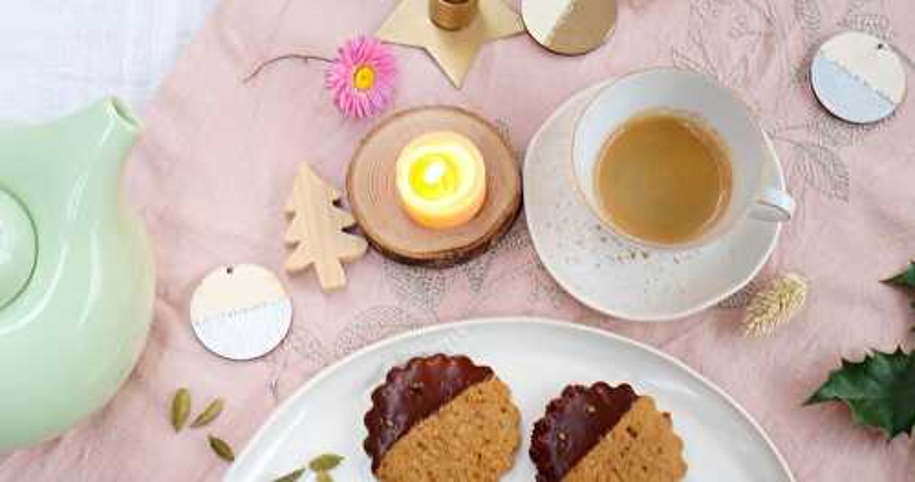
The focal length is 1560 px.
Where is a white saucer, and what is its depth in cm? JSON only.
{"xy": [617, 259], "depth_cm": 83.3}
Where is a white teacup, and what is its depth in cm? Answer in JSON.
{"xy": [705, 110], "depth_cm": 80.7}
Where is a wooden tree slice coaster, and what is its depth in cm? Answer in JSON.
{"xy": [388, 204], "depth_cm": 83.9}
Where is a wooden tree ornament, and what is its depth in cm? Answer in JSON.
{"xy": [319, 231], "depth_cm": 84.6}
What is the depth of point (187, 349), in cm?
84.3
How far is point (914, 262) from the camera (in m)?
0.836
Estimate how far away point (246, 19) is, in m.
0.870
